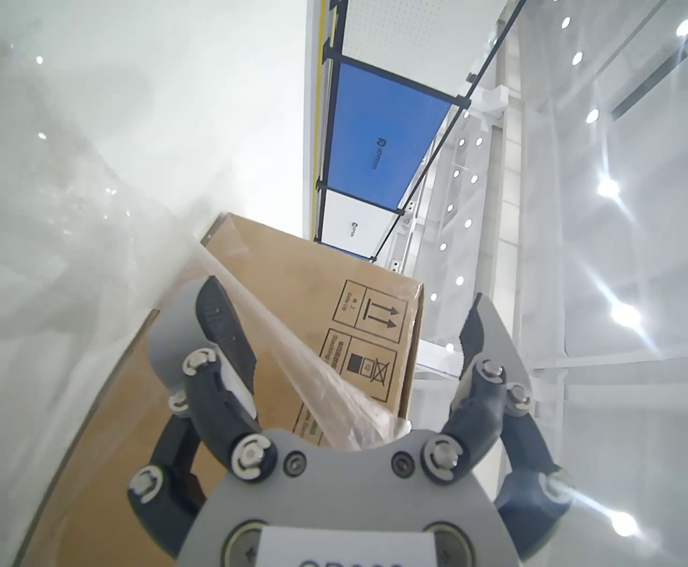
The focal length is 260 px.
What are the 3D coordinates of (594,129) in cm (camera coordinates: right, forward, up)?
(723.7, 695.8, 459.2)

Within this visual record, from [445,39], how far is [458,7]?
187 mm

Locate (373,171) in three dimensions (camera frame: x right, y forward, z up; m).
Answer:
(0.246, 2.792, 1.234)

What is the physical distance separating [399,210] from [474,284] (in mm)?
6665

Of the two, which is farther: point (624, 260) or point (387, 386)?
point (624, 260)

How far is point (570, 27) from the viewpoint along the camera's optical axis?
7486 mm

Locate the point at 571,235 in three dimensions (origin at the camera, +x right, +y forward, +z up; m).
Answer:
(6.478, 7.257, 1.405)

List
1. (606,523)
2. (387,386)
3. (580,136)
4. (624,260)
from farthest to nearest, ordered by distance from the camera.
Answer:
(580,136) → (624,260) → (606,523) → (387,386)

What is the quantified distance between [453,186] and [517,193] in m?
2.19

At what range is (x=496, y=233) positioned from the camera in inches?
339.98

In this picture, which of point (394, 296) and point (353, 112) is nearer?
point (394, 296)

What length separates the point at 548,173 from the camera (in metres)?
8.23

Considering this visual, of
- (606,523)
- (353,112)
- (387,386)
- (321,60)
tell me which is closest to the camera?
(387,386)

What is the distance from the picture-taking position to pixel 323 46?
1.78 m

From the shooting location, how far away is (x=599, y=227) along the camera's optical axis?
6561mm

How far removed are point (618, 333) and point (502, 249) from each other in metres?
3.87

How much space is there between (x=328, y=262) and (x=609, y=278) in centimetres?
877.8

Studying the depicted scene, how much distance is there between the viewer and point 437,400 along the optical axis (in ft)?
28.79

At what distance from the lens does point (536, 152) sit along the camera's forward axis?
8729 millimetres

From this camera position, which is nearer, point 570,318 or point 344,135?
point 344,135

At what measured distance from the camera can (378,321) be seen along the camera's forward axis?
179 mm

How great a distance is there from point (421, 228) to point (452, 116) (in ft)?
24.95

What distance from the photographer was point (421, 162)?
250.1cm
